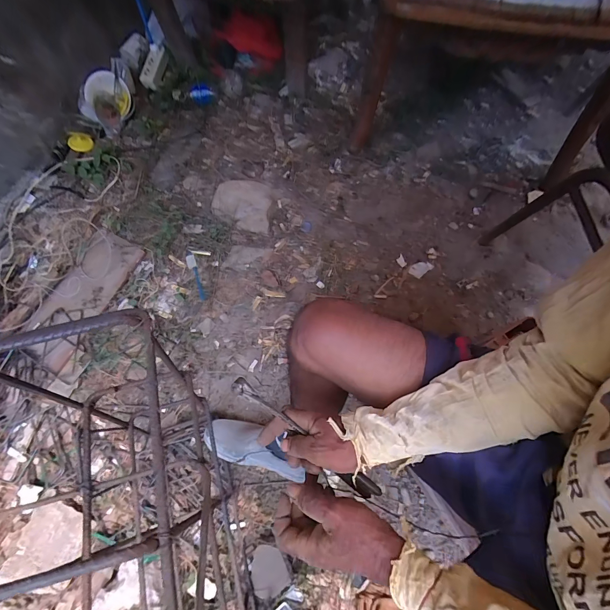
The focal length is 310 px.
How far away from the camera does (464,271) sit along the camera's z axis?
2.948 feet

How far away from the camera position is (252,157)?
3.467 feet

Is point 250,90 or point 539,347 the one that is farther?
point 250,90

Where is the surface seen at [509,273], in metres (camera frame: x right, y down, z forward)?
(0.571, -0.087, 0.872)

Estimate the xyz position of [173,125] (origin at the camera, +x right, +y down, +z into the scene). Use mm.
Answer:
(-463, -634, 1119)

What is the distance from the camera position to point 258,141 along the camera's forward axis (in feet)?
3.529

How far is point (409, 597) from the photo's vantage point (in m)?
0.282

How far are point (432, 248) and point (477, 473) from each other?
0.676 m

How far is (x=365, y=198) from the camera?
3.230 feet

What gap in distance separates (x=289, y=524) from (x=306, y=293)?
1.982 ft

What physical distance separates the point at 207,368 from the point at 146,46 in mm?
1225

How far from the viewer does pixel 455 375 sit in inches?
14.29

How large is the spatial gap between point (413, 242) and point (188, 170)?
771mm

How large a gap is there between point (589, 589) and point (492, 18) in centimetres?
92.0

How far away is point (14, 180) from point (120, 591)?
1.238m

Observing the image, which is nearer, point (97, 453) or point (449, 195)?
point (97, 453)

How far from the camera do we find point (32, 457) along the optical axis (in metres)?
0.794

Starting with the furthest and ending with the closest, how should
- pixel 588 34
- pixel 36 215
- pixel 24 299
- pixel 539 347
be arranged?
pixel 36 215 → pixel 24 299 → pixel 588 34 → pixel 539 347

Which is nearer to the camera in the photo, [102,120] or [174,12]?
[174,12]

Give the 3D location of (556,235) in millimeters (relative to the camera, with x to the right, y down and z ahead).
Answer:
(727, -202, 905)

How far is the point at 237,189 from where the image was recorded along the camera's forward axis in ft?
3.161

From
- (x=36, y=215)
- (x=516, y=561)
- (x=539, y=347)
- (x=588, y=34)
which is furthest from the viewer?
(x=36, y=215)

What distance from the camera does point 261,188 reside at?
3.234 ft
